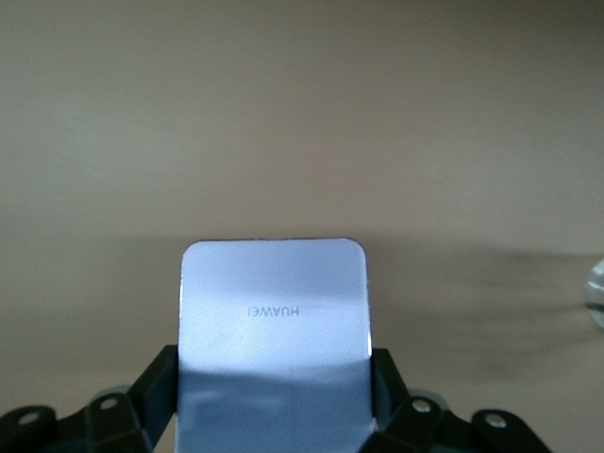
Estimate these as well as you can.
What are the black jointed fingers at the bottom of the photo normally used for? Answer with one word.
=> Gripping
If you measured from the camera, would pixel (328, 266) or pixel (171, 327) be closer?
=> Pixel (328, 266).
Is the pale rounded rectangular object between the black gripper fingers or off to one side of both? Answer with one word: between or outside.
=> Between
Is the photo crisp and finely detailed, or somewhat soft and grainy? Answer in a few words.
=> Somewhat soft and grainy
